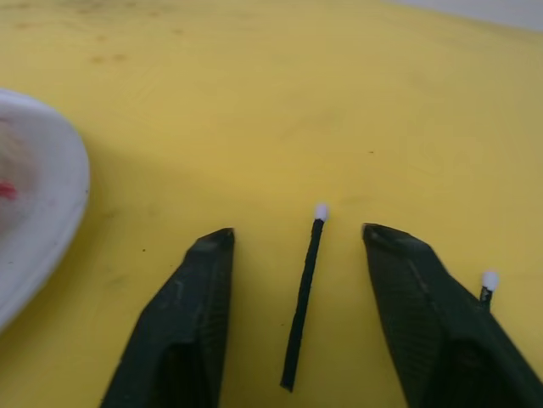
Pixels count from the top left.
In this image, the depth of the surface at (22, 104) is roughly 0.118 m.
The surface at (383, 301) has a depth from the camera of 0.082 m.
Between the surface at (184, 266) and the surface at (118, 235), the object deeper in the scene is the surface at (118, 235).
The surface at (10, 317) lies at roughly 0.074 m from the camera.
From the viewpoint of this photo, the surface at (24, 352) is 0.075 m away.
